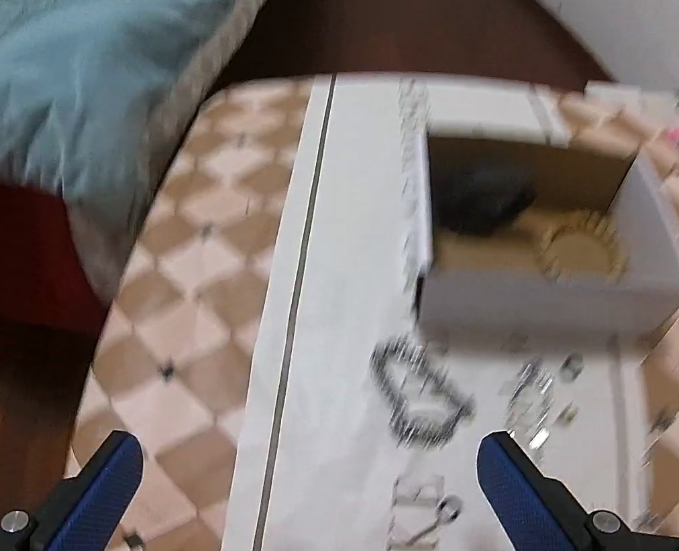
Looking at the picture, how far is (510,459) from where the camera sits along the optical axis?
90 millimetres

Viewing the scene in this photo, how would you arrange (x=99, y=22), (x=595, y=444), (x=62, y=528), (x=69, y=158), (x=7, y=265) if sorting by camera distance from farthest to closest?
(x=7, y=265), (x=99, y=22), (x=69, y=158), (x=595, y=444), (x=62, y=528)

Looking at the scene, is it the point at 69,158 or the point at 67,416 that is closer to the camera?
the point at 69,158

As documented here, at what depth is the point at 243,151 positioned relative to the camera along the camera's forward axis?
37.6 centimetres

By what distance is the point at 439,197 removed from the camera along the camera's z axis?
0.287m

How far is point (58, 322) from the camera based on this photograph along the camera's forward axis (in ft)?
1.811

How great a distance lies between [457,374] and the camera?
0.794 ft

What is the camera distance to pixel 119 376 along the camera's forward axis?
0.850 ft

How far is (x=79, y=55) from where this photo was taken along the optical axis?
1.050 feet

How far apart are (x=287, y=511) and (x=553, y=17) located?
2005 millimetres

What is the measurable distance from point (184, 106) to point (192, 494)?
0.488 meters

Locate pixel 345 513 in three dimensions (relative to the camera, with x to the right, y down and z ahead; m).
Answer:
(0.005, 0.132, 0.202)

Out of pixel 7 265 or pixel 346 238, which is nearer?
pixel 346 238

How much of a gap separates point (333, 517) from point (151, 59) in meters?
0.501

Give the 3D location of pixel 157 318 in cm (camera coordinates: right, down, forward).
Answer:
(-13.5, 3.0, 28.3)

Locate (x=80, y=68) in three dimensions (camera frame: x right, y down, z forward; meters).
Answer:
(-0.254, -0.219, 0.317)

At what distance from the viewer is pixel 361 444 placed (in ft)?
0.734

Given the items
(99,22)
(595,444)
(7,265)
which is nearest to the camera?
(595,444)

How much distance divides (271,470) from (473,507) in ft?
0.394

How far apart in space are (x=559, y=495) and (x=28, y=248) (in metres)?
0.580

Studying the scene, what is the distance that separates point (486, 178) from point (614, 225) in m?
0.133

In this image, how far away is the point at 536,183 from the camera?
28.6cm
